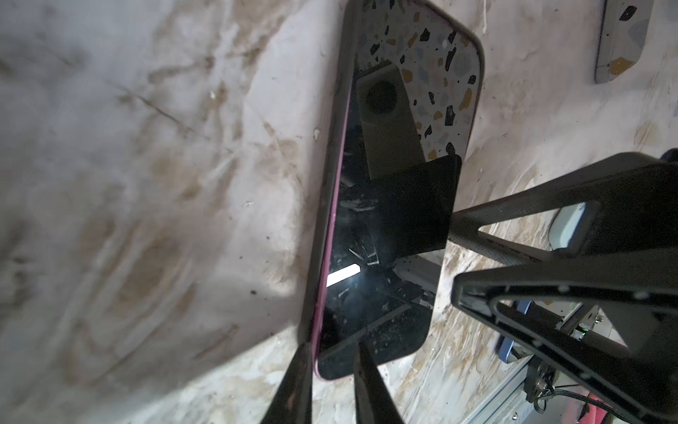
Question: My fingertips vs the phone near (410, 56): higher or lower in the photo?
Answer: Lower

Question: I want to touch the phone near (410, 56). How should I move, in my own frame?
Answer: Right: 0.033 metres / up: 0.101 metres / forward: 0.054 metres

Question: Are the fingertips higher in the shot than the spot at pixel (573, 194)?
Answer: No

